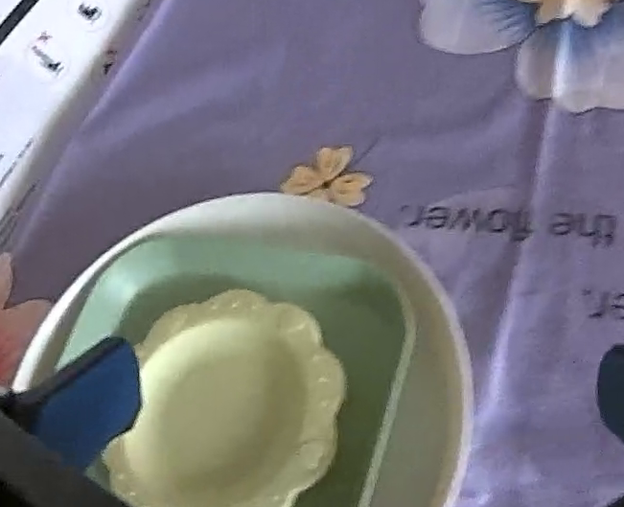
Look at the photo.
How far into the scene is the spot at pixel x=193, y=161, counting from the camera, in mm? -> 347 mm
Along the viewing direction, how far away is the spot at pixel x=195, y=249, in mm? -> 295 mm
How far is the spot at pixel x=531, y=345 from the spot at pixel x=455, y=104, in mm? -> 122 mm
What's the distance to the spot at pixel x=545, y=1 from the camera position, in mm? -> 323 mm
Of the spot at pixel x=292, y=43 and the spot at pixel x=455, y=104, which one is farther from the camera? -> the spot at pixel x=292, y=43
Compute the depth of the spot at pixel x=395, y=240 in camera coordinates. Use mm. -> 256 mm
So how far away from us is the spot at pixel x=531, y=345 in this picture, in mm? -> 239 mm
